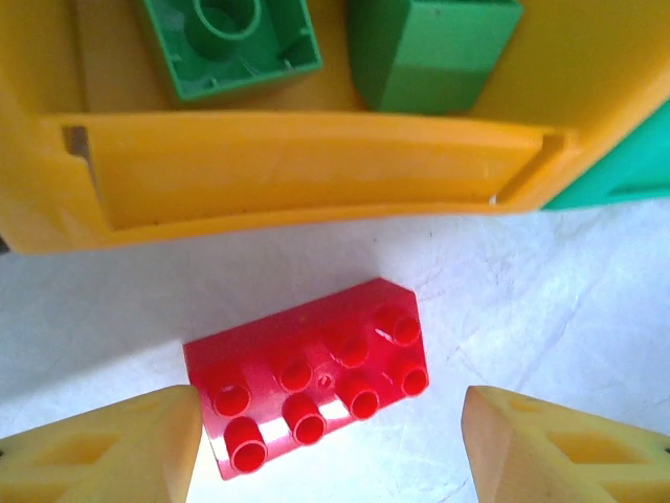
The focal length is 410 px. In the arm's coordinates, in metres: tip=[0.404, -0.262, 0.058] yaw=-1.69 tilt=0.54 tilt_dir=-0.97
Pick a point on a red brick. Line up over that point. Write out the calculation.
Red brick: at (313, 384)
Going straight down, the gripper lands at: (310, 385)
Gap right in the picture ≈ 0.002 m
Gap up in the picture ≈ -0.001 m
Picture right, in the arm's axes = (cos(yaw), sin(yaw)) = (cos(-1.69), sin(-1.69)) = (-0.119, -0.993)
Picture up, in the arm's axes = (-sin(yaw), cos(yaw)) = (0.993, -0.119)
Move = gap right × picture right + gap up × picture up = 0.002 × (-0.119, -0.993) + (-0.001) × (0.993, -0.119) = (-0.001, -0.002) m
Goal = tip + move = (0.404, -0.262) + (-0.001, -0.002) = (0.403, -0.264) m
Length of the move = √((-0.001)² + (-0.002)²) = 0.002 m
Lined up already (within 0.02 m)? 0.002 < 0.02, so yes
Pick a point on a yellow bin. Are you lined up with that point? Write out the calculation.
Yellow bin: at (313, 179)
Going straight down, the gripper lands at: (310, 385)
Gap right in the picture ≈ -0.007 m
Gap up in the picture ≈ 0.051 m
Picture right, in the arm's axes = (cos(yaw), sin(yaw)) = (cos(-1.69), sin(-1.69)) = (-0.119, -0.993)
Picture up, in the arm's axes = (-sin(yaw), cos(yaw)) = (0.993, -0.119)
Move = gap right × picture right + gap up × picture up = -0.007 × (-0.119, -0.993) + 0.051 × (0.993, -0.119) = (0.051, 0.001) m
Goal = tip + move = (0.404, -0.262) + (0.051, 0.001) = (0.455, -0.261) m
Length of the move = √(0.051² + 0.001²) = 0.051 m
Lined up (within 0.02 m)? 0.051 ≥ 0.02, so no
